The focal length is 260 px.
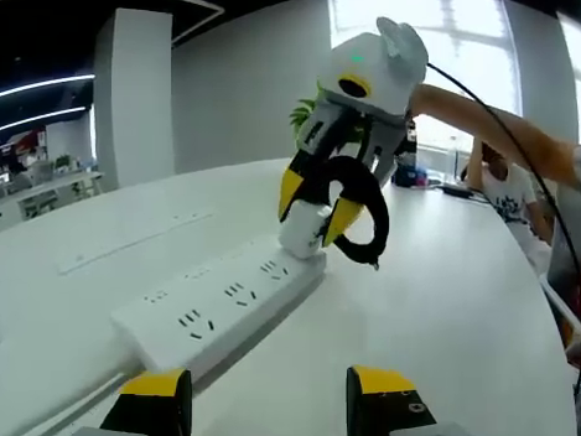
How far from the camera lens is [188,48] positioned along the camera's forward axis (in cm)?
281.0

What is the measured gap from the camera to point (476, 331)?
0.181m

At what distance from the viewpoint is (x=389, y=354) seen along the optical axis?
167 millimetres

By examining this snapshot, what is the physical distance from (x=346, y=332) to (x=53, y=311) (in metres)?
0.290

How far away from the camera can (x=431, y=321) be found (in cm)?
20.1

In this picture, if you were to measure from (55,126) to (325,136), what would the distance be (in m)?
5.643

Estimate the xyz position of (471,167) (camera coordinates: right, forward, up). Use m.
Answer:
(0.734, 0.865, 0.223)

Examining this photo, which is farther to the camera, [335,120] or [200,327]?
[335,120]

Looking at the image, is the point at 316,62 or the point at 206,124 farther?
the point at 206,124

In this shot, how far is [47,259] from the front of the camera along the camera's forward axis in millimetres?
280

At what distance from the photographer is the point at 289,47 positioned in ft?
7.345

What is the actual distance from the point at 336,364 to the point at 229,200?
476mm

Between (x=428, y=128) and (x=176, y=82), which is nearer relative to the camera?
(x=428, y=128)

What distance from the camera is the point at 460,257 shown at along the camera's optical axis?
327mm

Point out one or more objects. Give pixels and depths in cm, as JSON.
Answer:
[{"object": "power strip", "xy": [219, 311], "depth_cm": 17.0}, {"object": "desk", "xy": [449, 310], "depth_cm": 21.4}, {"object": "charger", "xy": [301, 228], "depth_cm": 23.9}]

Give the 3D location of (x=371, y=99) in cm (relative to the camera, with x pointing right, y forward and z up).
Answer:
(6.6, 18.9, 9.5)

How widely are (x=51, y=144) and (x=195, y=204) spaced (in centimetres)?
519.7

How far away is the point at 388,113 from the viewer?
196mm
